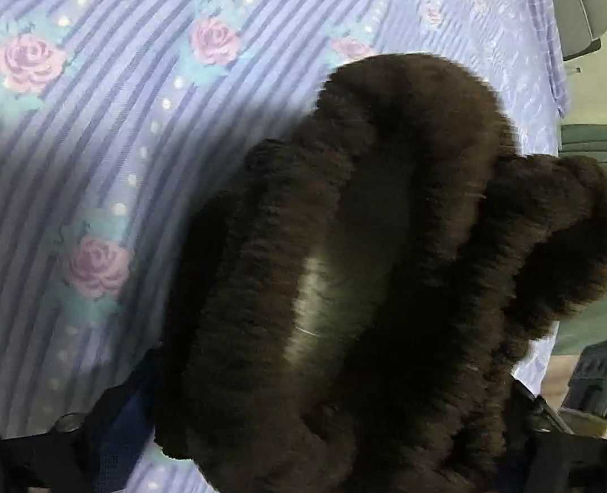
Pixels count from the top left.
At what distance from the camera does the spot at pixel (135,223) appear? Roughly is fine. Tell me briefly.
From the viewpoint of this photo, the spot at pixel (135,223) is 4 inches away.
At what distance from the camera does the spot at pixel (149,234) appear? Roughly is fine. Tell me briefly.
From the viewpoint of this photo, the spot at pixel (149,234) is 5 inches away.
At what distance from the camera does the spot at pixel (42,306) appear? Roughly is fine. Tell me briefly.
From the viewpoint of this photo, the spot at pixel (42,306) is 4 inches away.
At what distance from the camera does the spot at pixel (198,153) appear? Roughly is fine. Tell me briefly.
From the viewpoint of this photo, the spot at pixel (198,153) is 5 inches away.
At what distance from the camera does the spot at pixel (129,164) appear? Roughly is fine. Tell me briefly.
From the viewpoint of this photo, the spot at pixel (129,164) is 4 inches away.
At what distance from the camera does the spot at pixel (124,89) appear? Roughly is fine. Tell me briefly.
From the viewpoint of this photo, the spot at pixel (124,89) is 4 inches away.
